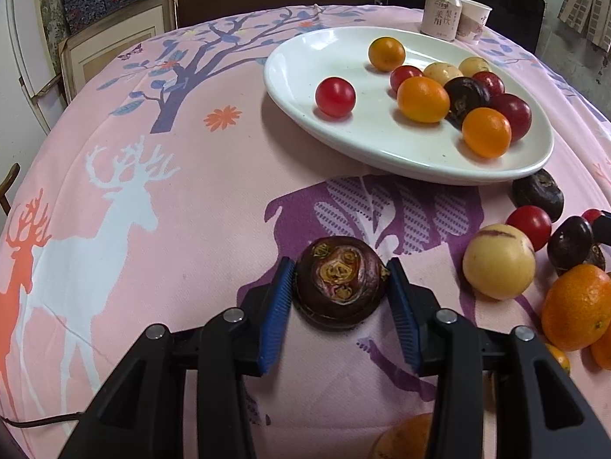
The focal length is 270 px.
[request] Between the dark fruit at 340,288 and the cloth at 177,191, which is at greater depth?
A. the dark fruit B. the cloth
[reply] B. the cloth
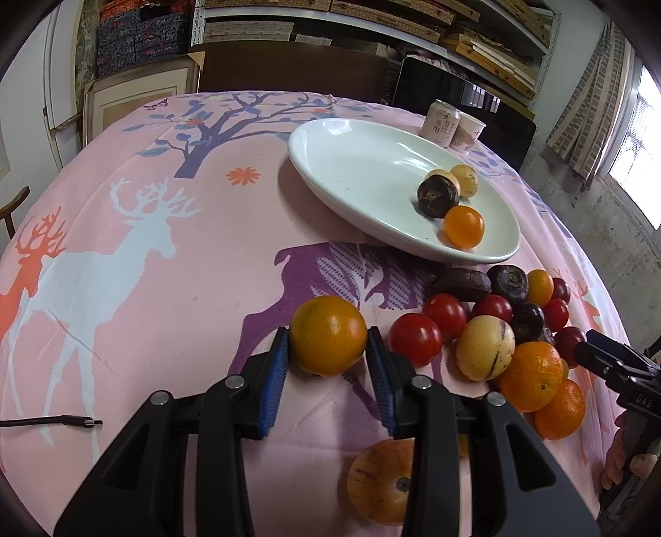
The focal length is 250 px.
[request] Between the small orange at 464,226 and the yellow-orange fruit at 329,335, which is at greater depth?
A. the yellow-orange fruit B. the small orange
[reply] B. the small orange
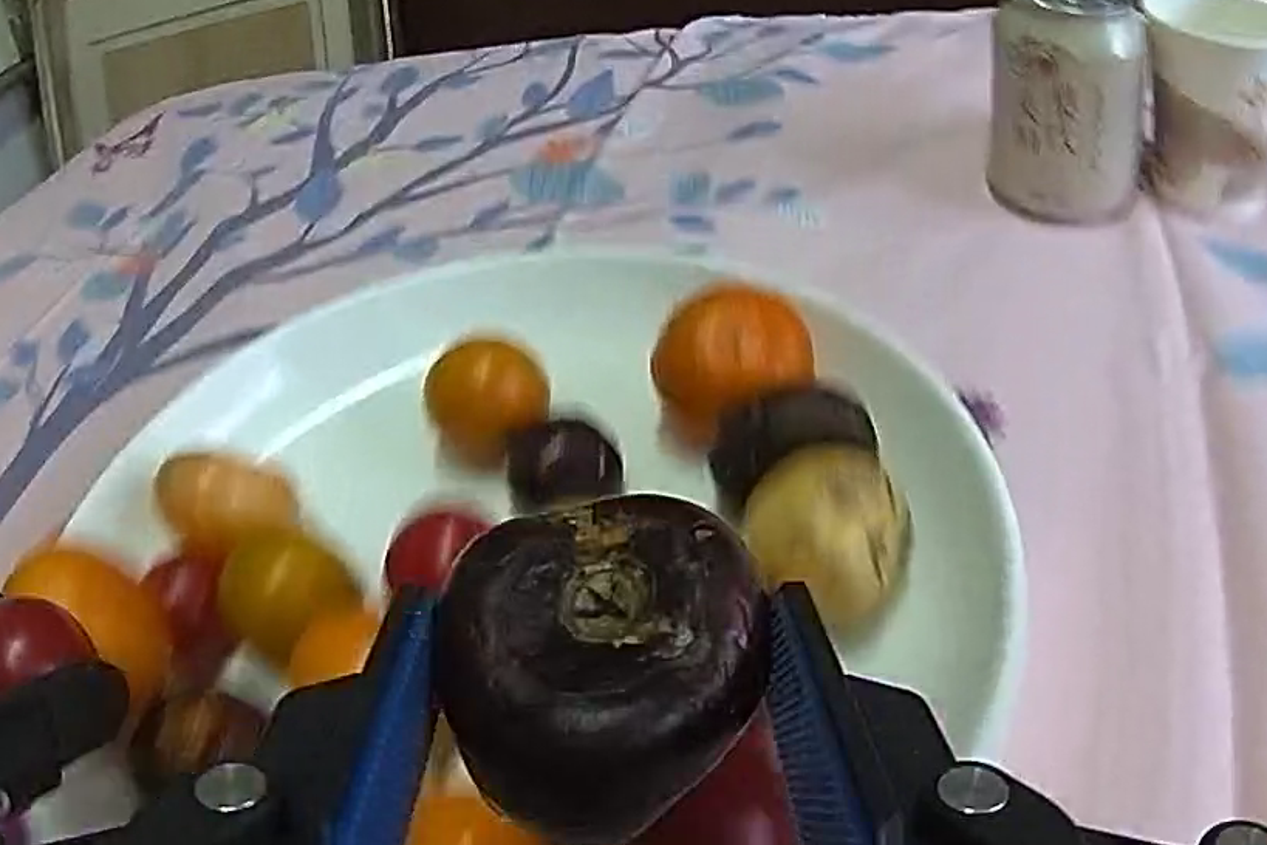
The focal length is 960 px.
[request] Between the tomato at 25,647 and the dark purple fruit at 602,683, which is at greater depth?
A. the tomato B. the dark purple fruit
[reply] A. the tomato
